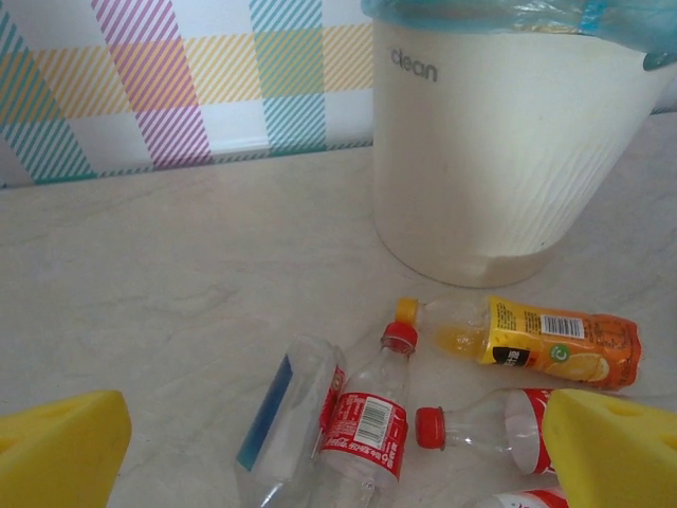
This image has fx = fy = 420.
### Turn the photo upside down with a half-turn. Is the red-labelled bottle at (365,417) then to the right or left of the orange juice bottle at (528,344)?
Right.

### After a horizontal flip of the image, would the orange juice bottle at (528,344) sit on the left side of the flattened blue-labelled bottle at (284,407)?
Yes.

